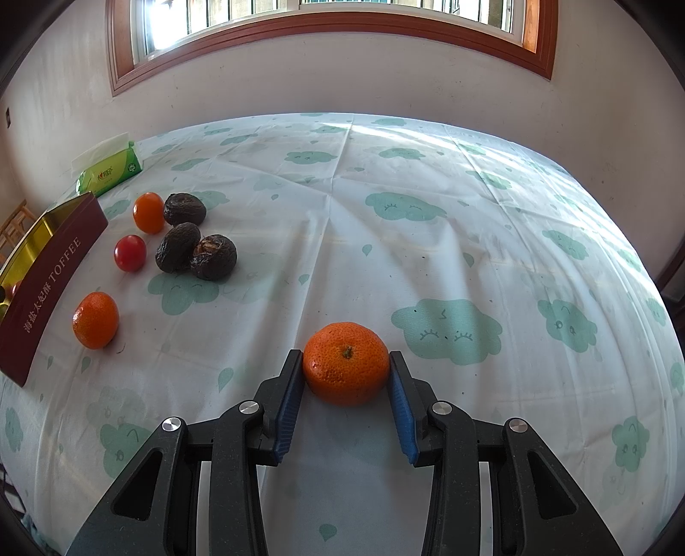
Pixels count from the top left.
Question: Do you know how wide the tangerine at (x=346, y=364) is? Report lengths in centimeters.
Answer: Approx. 3.6 centimeters

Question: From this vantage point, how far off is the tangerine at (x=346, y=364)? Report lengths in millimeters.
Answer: Approx. 101 millimeters

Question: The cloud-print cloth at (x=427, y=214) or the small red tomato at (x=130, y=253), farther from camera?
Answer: The cloud-print cloth

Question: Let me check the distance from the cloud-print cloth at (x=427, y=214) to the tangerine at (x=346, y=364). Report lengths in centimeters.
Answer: Approx. 16.3 centimeters

